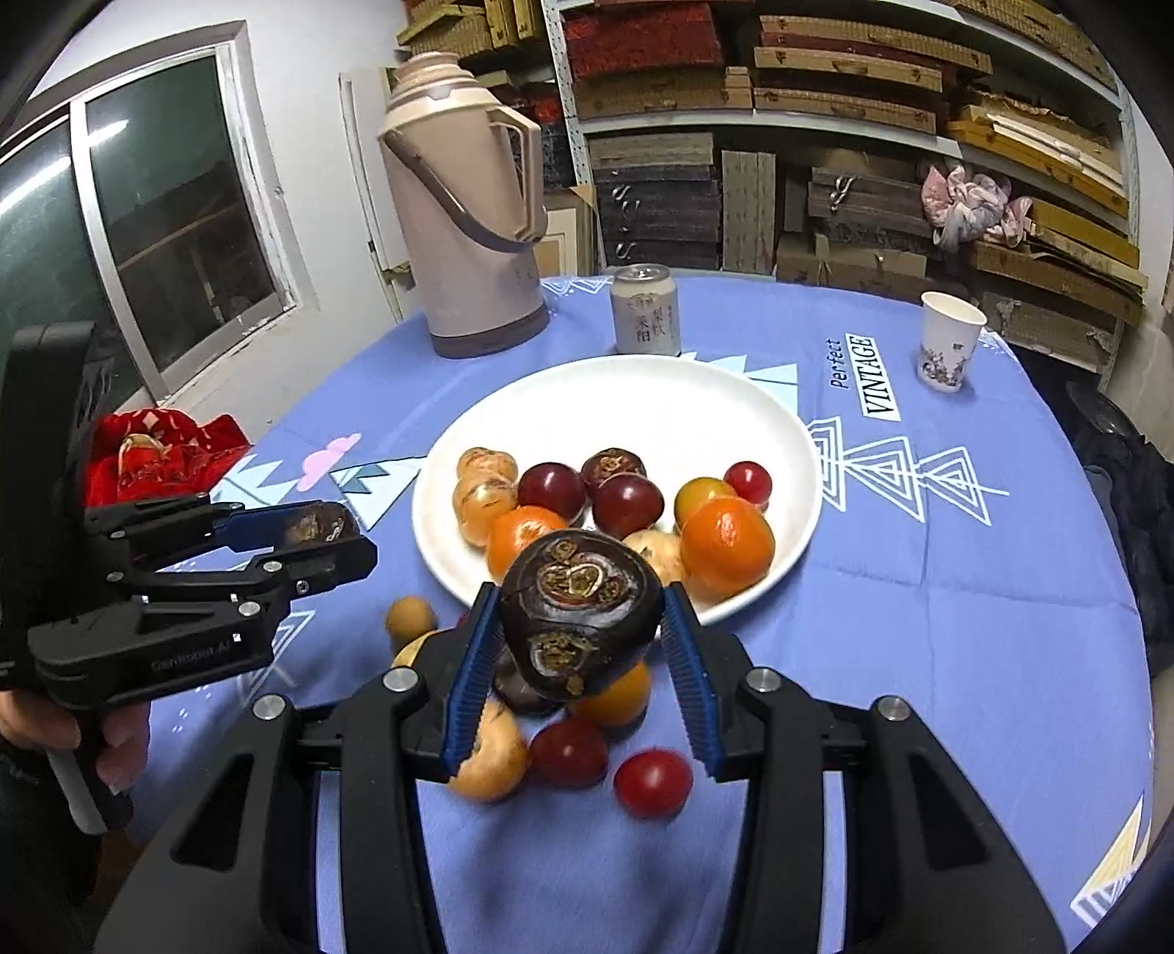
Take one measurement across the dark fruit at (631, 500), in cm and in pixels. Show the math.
Real size ≈ 3.8 cm
Edge pixels: (594, 517), (658, 489)
Size in the image = √((658 − 594)² + (517 − 489)²) = 70 px
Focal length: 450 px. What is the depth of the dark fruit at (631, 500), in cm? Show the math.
Depth = focal length × real size ÷ size in the image = 450 × 3.8 ÷ 70 = 24.4 cm
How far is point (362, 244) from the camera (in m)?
1.27
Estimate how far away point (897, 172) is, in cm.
81.6
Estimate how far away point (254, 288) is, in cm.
107.8
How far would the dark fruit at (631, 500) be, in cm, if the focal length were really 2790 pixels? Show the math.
Depth = focal length × real size ÷ size in the image = 2790 × 3.8 ÷ 70 = 151.5 cm
